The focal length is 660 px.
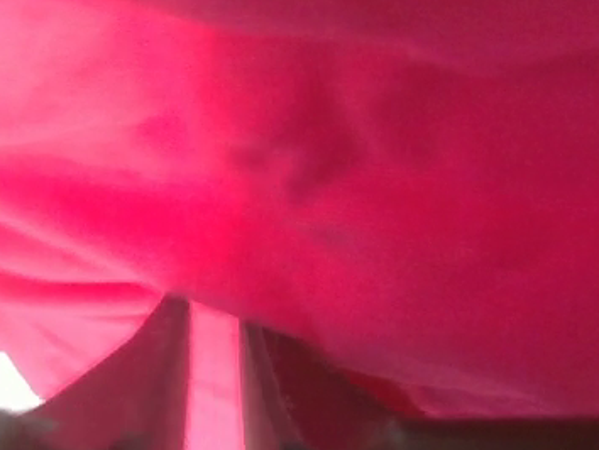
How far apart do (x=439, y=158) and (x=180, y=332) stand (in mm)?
53

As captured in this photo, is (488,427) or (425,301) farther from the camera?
(425,301)

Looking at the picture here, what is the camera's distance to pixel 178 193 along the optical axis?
0.14 meters

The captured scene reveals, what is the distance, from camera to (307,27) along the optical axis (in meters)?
0.11

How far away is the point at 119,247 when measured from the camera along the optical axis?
0.15 metres

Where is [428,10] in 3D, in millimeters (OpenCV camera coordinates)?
(19, -32, 102)

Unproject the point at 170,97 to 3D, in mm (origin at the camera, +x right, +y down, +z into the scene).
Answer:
(-26, -26, 130)

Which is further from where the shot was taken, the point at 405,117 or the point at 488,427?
the point at 405,117

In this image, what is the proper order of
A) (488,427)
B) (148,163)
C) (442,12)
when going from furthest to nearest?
(148,163), (442,12), (488,427)

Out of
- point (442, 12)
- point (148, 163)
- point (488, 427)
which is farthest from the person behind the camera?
point (148, 163)

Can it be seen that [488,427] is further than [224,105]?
No

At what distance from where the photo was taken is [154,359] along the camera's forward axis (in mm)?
100

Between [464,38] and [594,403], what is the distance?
0.201ft

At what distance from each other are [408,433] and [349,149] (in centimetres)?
8.4

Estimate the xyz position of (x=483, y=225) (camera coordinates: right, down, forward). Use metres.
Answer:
(0.030, 0.000, 0.114)

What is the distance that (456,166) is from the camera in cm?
11.3

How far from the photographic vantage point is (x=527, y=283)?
4.43 inches

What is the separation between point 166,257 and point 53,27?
55 millimetres

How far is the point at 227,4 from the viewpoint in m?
0.11

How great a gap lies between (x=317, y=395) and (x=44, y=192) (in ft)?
0.35

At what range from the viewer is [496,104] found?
0.11 metres

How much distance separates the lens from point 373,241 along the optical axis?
122mm
